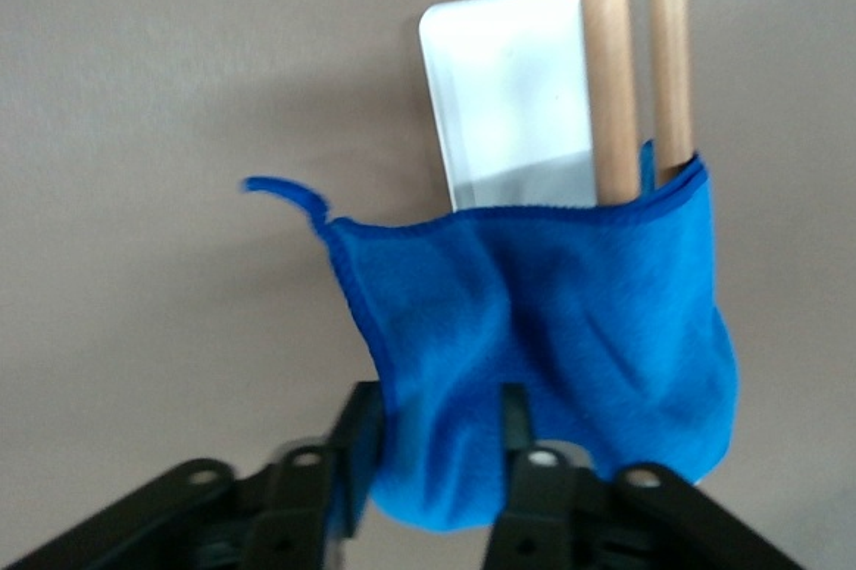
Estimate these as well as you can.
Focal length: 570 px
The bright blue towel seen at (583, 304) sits 66 millimeters from the gripper's fingertips.
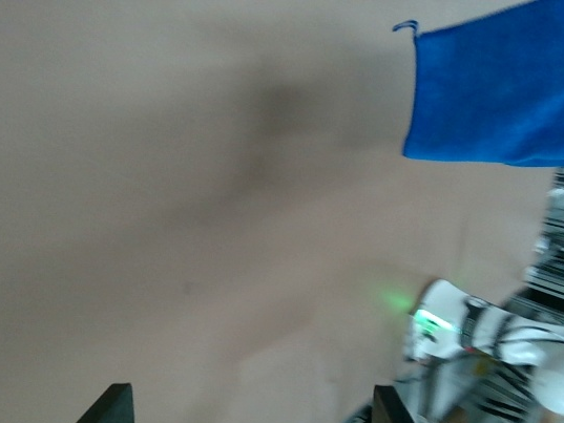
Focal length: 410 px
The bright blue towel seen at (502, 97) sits 393 millimeters from the gripper's fingertips.
